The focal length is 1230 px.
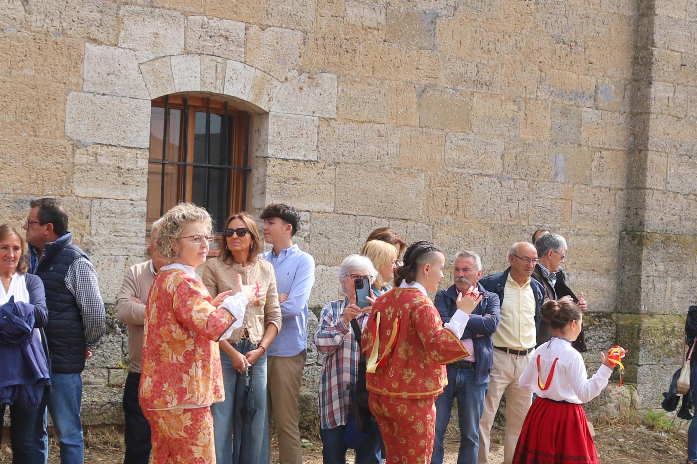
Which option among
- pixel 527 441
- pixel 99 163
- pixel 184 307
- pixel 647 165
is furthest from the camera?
pixel 647 165

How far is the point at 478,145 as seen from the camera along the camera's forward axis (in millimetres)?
10322

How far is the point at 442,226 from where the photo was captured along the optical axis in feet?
33.3

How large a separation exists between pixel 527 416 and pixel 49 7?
171 inches

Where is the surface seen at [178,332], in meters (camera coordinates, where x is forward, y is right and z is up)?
(5.54, -0.75, -0.45)

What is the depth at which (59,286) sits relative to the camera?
664 centimetres

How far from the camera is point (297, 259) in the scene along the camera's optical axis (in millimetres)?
7121

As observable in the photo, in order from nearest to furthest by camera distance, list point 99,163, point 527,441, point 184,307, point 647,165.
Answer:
point 184,307, point 527,441, point 99,163, point 647,165

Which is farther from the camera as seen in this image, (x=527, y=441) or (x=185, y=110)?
(x=185, y=110)

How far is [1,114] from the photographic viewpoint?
334 inches

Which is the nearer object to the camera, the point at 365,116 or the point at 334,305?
the point at 334,305

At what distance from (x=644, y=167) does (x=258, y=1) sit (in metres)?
3.85

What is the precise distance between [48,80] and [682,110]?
18.7ft

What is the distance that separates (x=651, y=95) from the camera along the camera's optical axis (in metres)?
11.0

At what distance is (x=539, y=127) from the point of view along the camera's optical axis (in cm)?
1067

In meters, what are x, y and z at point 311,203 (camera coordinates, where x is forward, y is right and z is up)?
(9.55, -0.27, 0.21)

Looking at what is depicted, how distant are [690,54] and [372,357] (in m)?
6.30

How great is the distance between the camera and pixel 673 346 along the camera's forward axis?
36.6ft

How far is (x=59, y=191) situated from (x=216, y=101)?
4.86 feet

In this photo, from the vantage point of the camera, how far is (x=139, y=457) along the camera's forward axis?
22.8ft

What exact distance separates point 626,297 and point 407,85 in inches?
114

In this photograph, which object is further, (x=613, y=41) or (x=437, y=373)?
(x=613, y=41)

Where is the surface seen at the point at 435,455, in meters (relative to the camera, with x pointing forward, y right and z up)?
(7.48, 0.53, -1.38)
